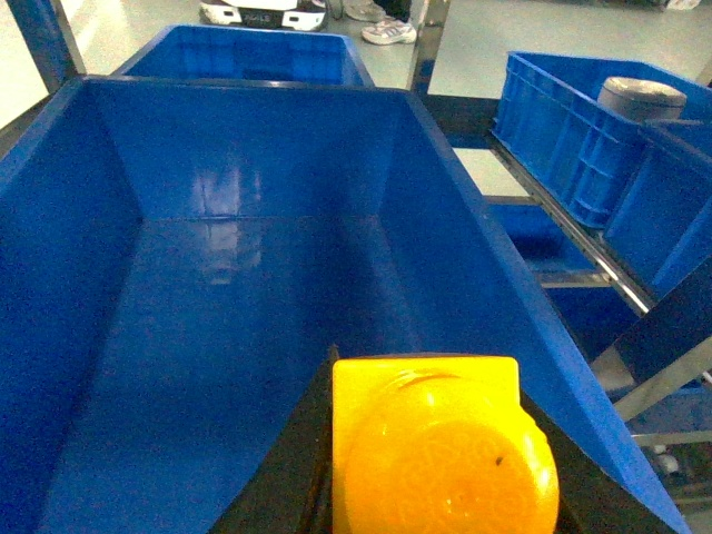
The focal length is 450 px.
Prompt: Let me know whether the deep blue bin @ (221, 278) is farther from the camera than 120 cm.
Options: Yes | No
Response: No

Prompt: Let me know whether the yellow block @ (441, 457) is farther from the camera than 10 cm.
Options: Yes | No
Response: No

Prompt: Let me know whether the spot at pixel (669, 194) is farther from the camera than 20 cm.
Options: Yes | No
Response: Yes

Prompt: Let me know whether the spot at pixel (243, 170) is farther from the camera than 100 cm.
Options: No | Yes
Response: No

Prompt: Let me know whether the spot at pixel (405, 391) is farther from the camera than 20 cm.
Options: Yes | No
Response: No

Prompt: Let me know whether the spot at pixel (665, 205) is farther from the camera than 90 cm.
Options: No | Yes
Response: No

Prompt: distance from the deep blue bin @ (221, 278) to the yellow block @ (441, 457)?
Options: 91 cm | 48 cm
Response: 48 cm

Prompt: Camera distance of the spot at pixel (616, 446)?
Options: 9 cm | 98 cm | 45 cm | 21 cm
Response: 21 cm

